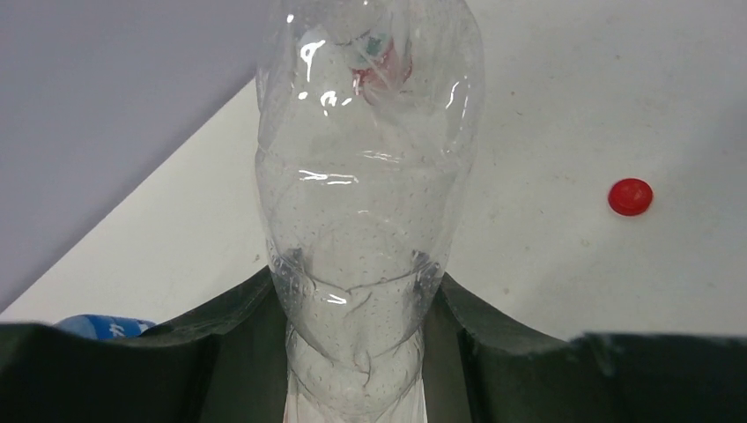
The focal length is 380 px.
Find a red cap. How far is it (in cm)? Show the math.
Pixel: (631, 193)
Edge pixels: (622, 214), (638, 180)
Apparent size = sqrt((638 - 622)^2 + (214 - 180)^2) = 38 px
Real size: about 3.2 cm
Distance from the camera = focal length * real size / apparent size = 380 * 3.2 / 38 = 32.0 cm
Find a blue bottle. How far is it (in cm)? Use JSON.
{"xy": [94, 326], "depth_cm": 28.0}
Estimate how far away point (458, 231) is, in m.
0.38
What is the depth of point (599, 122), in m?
0.37
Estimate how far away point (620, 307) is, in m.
0.30
